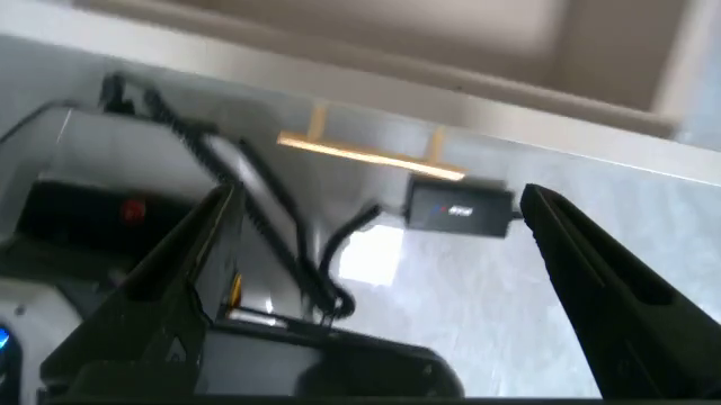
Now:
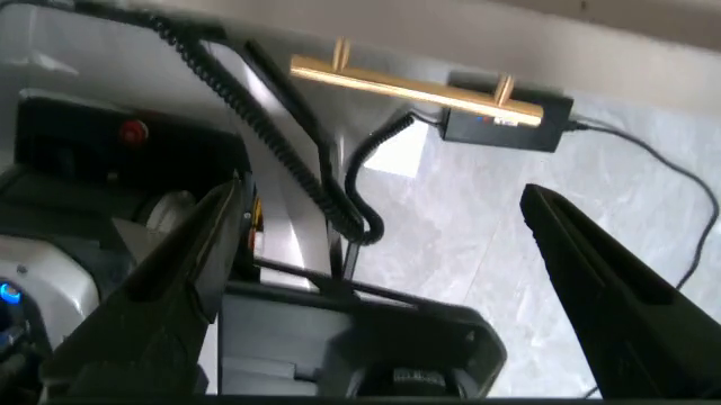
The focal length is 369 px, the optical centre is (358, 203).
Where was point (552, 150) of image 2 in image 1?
[503, 234]
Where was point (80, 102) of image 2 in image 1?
[89, 186]
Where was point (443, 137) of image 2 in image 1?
[407, 226]
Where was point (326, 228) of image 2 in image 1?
[300, 304]
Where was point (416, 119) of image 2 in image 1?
[382, 211]
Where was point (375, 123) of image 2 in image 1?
[347, 215]
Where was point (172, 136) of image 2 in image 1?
[167, 215]
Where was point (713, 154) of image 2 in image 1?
[639, 238]
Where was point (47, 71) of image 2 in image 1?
[67, 159]
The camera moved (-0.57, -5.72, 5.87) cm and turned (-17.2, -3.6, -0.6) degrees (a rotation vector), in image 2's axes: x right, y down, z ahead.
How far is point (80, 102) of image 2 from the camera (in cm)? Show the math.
Same point in image 1: (89, 186)
Lens distortion: small
With the camera's turn undone = (89, 186) rotated by (17.2, 3.6, 0.6) degrees = (109, 70)
Shift in y = 70 - 102 = -32 px
Pixels from centre = 70 - 203 = -133 px
Depth = (focal length · move down - pixels from centre · move ahead) / shift = (369 · (-5.72) - (-133) · 5.87) / (-32) = (-2110.68 - (-780.71)) / (-32) = -1329.97 / (-32) = 41.6 cm
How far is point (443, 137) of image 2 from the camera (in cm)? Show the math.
Same point in image 1: (407, 226)
Lens distortion: small
With the camera's turn undone = (407, 226) rotated by (17.2, 3.6, 0.6) degrees = (433, 114)
Shift in y = 114 - 137 = -23 px
Pixels from centre = 114 - 203 = -89 px
Depth = (focal length · move down - pixels from centre · move ahead) / shift = (369 · (-5.72) - (-89) · 5.87) / (-23) = (-2110.68 - (-522.43)) / (-23) = -1588.25 / (-23) = 69.1 cm
